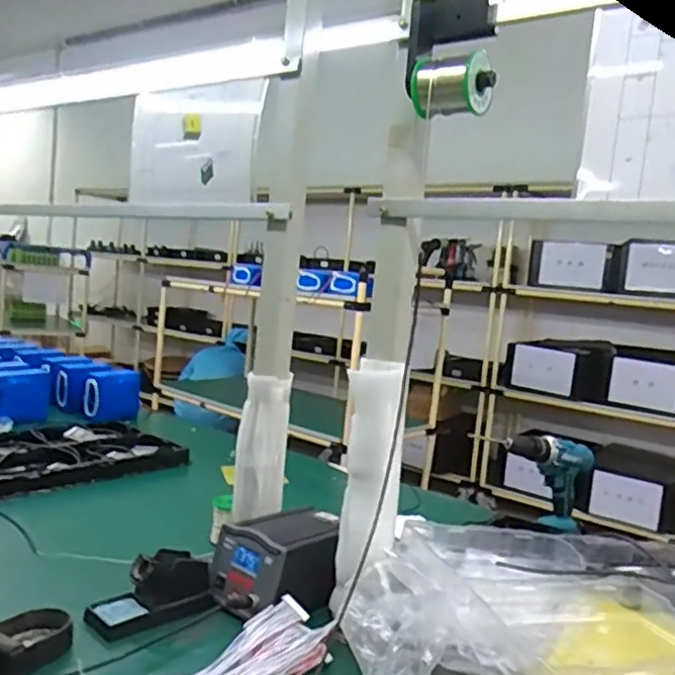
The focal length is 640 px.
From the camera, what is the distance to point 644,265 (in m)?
2.651

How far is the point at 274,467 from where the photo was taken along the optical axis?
37.46 inches

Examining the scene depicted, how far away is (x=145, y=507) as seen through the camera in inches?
53.89

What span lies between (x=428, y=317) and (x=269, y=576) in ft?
5.445

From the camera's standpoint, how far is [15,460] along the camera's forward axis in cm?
131.9

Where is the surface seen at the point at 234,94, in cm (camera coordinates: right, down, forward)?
(-16.4, -38.9, 102.5)

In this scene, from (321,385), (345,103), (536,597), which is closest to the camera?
(536,597)

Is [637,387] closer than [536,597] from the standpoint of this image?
No

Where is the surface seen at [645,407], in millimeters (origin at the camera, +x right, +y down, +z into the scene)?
(1275, 291, 2654)

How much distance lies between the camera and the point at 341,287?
2.171 m

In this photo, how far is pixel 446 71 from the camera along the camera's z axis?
0.718 metres

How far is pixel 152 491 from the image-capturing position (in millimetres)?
1390

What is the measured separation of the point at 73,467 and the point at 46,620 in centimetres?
60.7

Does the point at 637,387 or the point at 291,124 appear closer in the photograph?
the point at 291,124

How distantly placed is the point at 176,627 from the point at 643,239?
8.034 feet

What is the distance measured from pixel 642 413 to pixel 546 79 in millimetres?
2274

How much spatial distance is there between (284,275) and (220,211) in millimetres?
147

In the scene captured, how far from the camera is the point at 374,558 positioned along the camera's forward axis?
68.9 cm

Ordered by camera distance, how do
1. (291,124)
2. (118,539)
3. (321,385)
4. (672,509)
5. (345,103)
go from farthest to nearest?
(321,385), (672,509), (118,539), (345,103), (291,124)

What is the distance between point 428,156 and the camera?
2.717ft

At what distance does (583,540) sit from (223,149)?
81.0 cm

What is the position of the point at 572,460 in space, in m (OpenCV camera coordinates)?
(0.421, 0.220, 1.149)

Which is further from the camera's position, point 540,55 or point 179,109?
point 179,109
